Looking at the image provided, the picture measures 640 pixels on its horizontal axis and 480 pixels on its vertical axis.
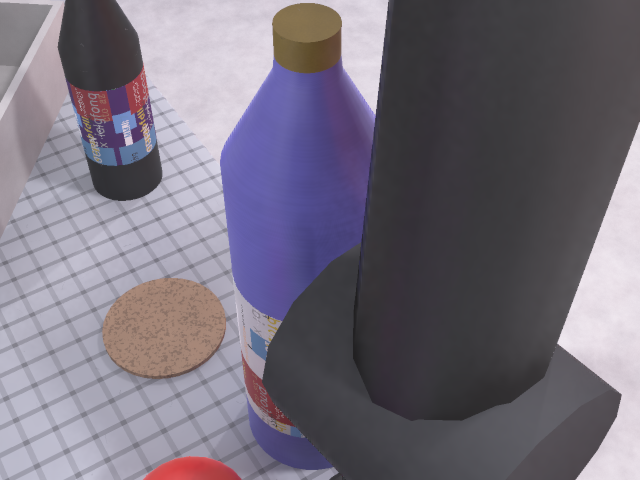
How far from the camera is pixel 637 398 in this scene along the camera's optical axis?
4.737 feet

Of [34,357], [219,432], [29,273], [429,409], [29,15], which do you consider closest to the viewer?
[429,409]

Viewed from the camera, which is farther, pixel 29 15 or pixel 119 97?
pixel 29 15

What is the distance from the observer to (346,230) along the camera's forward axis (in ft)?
1.38

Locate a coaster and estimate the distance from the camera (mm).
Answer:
(164, 328), 657 mm

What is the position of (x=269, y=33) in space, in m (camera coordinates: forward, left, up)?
(2.140, 0.121, 0.494)

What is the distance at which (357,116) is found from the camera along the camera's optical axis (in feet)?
1.34

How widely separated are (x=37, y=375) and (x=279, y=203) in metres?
0.31

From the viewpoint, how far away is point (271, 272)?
445 millimetres

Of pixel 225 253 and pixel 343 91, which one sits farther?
pixel 225 253

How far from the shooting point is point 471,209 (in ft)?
0.85

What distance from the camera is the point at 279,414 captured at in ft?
1.78

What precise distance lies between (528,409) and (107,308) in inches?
16.62

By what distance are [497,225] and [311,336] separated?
0.417 feet

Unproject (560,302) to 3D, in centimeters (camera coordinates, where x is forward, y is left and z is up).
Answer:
(29.7, -8.0, -2.1)

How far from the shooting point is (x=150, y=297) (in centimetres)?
67.7

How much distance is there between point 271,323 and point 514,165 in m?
0.25

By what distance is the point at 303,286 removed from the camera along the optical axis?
17.58 inches
